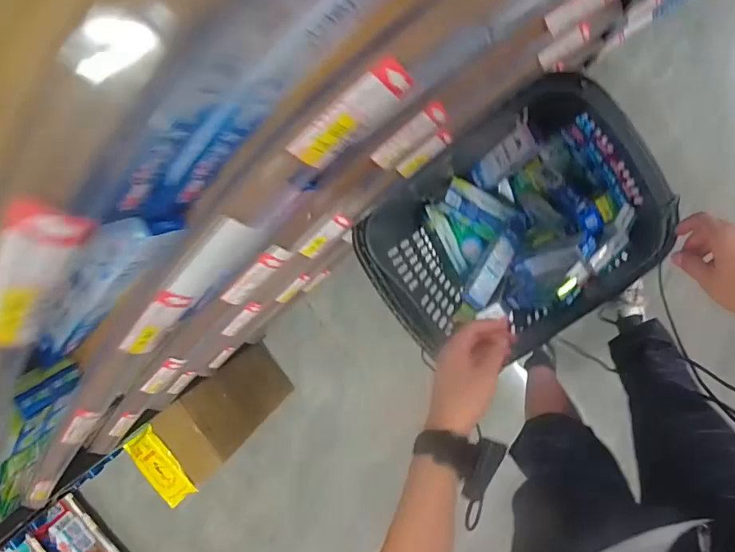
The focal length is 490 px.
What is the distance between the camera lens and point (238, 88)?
264mm

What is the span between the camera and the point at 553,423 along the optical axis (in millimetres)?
847

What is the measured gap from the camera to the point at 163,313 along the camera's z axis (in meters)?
0.409

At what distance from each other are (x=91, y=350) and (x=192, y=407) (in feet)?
2.377

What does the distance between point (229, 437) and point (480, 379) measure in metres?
0.873

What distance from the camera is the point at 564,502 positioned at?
553 mm

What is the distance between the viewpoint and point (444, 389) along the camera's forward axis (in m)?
0.489

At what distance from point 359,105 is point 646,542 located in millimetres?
499

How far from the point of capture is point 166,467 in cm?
114.9

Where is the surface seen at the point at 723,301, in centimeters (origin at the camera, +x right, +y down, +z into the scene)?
(33.4, 2.5, 37.6)

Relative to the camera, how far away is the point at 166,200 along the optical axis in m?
0.311

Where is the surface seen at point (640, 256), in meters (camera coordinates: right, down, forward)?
(0.491, -0.036, 0.793)

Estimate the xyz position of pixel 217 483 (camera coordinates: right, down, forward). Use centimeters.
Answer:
(-61.6, 78.4, 172.9)

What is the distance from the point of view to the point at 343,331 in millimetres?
1430

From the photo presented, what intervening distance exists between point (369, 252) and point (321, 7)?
624 mm

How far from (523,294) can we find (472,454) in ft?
1.865

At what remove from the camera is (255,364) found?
1308mm
